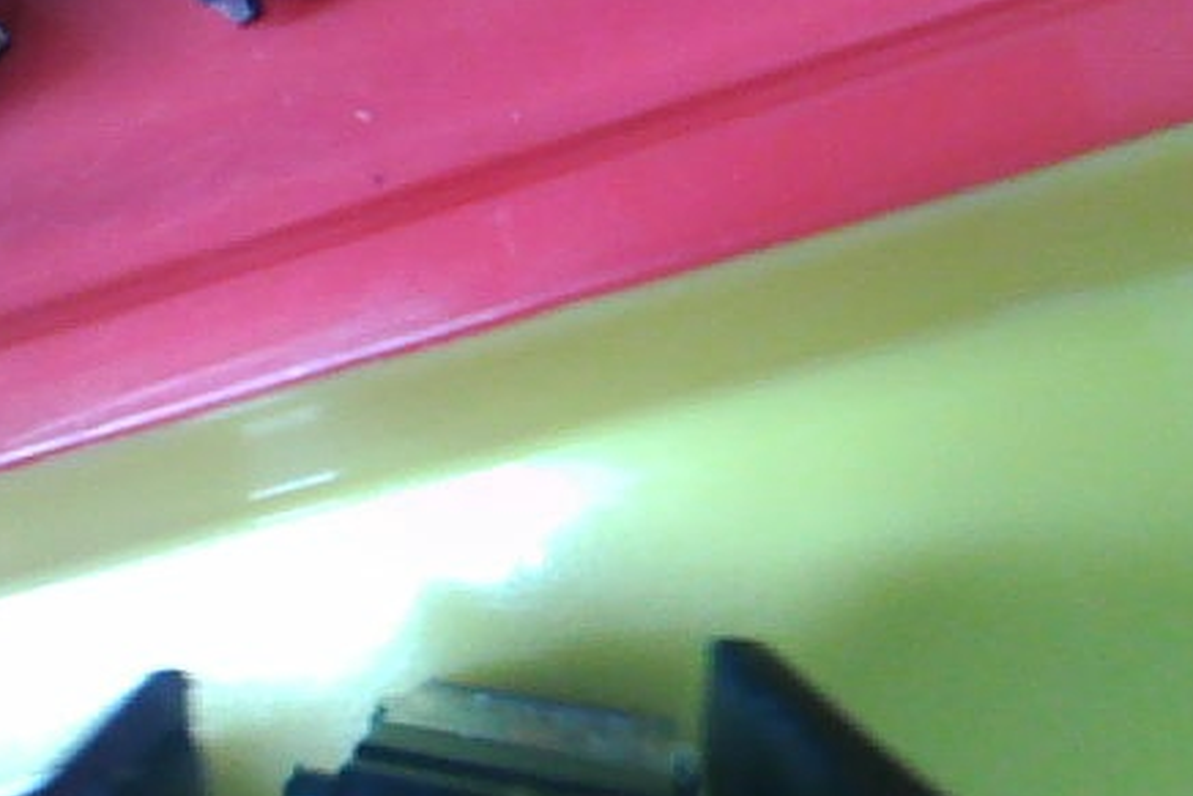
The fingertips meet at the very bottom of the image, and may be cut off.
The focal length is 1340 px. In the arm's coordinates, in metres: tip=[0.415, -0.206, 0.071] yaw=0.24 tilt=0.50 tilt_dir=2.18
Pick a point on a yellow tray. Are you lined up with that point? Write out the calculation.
Yellow tray: pixel (975, 449)
Where the gripper would land: (474, 762)
Offset right in the picture ≈ 0.051 m
Offset up in the picture ≈ 0.029 m
Picture right, in the arm's axes = (cos(yaw), sin(yaw)) = (cos(0.24), sin(0.24)) = (0.971, 0.238)
Picture up, in the arm's axes = (-sin(yaw), cos(yaw)) = (-0.238, 0.971)
Move = offset right × picture right + offset up × picture up = 0.051 × (0.971, 0.238) + 0.029 × (-0.238, 0.971) = (0.043, 0.040) m
New position = tip + move = (0.415, -0.206) + (0.043, 0.040) = (0.458, -0.166) m
Length of the move = √(0.043² + 0.040²) = 0.059 m
Lined up (within 0.02 m)? 0.059 ≥ 0.02, so no
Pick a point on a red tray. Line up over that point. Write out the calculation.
Red tray: pixel (718, 12)
Where the gripper would land: (474, 762)
Offset right in the picture ≈ 0.024 m
Offset up in the picture ≈ 0.084 m
Picture right, in the arm's axes = (cos(yaw), sin(yaw)) = (cos(0.24), sin(0.24)) = (0.971, 0.238)
Picture up, in the arm's axes = (-sin(yaw), cos(yaw)) = (-0.238, 0.971)
Move = offset right × picture right + offset up × picture up = 0.024 × (0.971, 0.238) + 0.084 × (-0.238, 0.971) = (0.003, 0.087) m
New position = tip + move = (0.415, -0.206) + (0.003, 0.087) = (0.418, -0.119) m
Length of the move = √(0.003² + 0.087²) = 0.087 m
Already lined up (within 0.02 m)? 0.087 ≥ 0.02, so no
